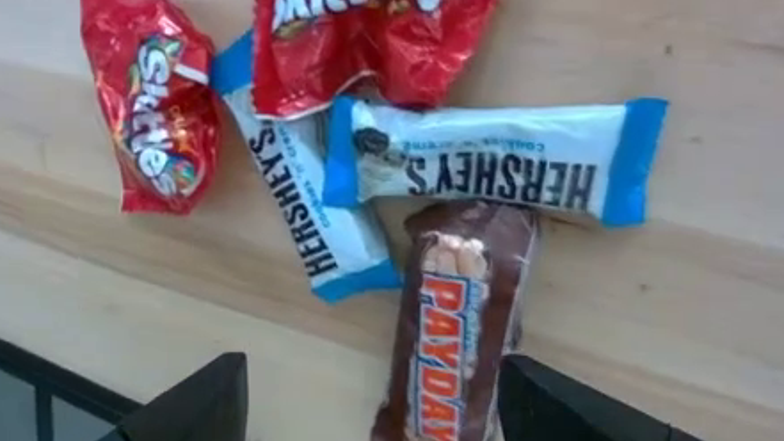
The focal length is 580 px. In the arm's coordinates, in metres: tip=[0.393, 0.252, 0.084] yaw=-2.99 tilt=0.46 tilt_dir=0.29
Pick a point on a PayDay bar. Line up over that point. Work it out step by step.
PayDay bar: pixel (452, 338)
Going straight down, the gripper lands at: (473, 268)
Error right in the image ≈ -0.002 m
Error up in the image ≈ -0.022 m
Image right, in the arm's axes = (cos(yaw), sin(yaw)) = (cos(-2.99), sin(-2.99)) = (-0.989, -0.151)
Image up, in the arm's axes = (-sin(yaw), cos(yaw)) = (0.151, -0.989)
Move = error right · image right + error up · image up = -0.002 · (-0.989, -0.151) + (-0.022) · (0.151, -0.989) = (-0.001, 0.022) m
Goal = tip + move = (0.393, 0.252) + (-0.001, 0.022) = (0.392, 0.274) m
Length of the move = √((-0.001)² + 0.022²) = 0.022 m
Lined up before the move (within 0.02 m)? 0.022 ≥ 0.02, so no
